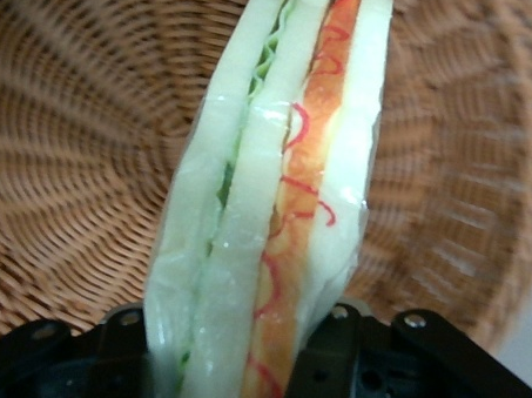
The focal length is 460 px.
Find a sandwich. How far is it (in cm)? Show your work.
Position in the image: (255, 254)
Edges: (174, 177), (364, 215)
Size in the image = √((364 − 174)² + (215 − 177)²) = 194 px
Real size ≈ 5.1 cm
Depth = focal length × real size / size in the image = 460 × 5.1 / 194 = 12.1 cm
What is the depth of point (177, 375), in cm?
10.4
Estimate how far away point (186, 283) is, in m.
0.110
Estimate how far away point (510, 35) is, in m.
0.162
